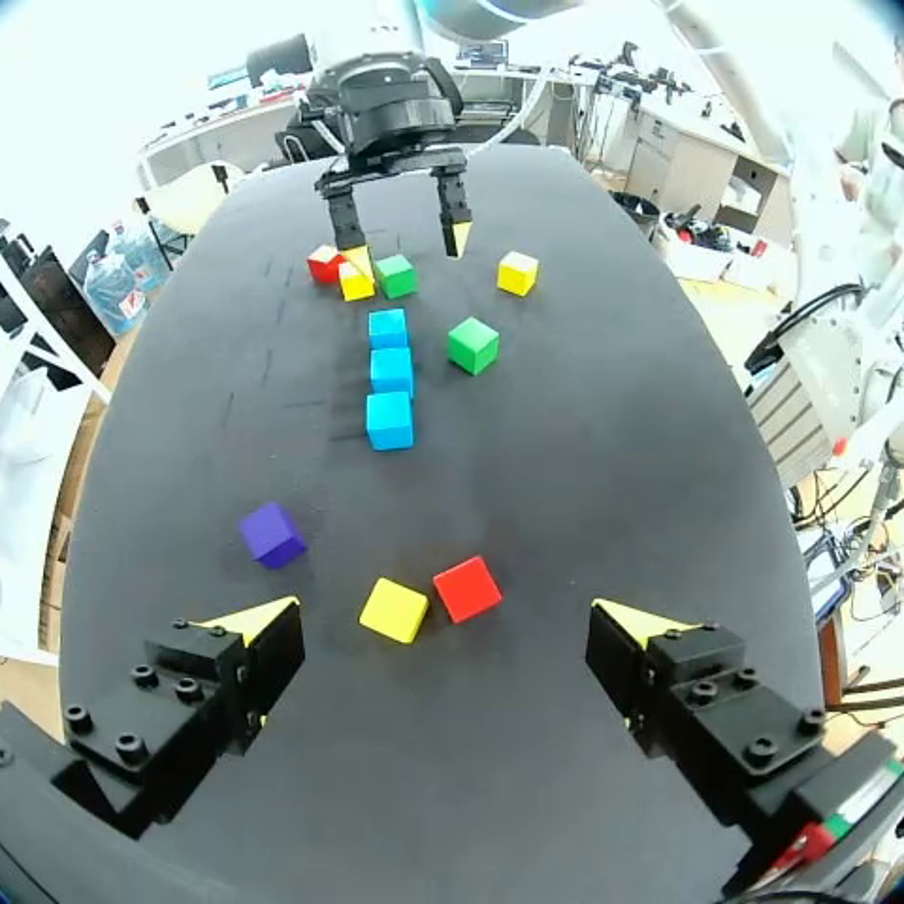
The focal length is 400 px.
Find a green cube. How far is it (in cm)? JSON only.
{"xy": [473, 343], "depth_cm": 30.1}
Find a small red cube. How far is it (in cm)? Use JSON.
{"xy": [469, 592], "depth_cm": 21.7}
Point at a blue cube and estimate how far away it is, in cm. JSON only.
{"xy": [390, 409], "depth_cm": 27.5}
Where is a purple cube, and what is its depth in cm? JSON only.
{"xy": [272, 537], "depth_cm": 23.3}
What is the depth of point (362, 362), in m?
0.334
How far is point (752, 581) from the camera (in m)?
0.232
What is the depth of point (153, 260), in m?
1.473
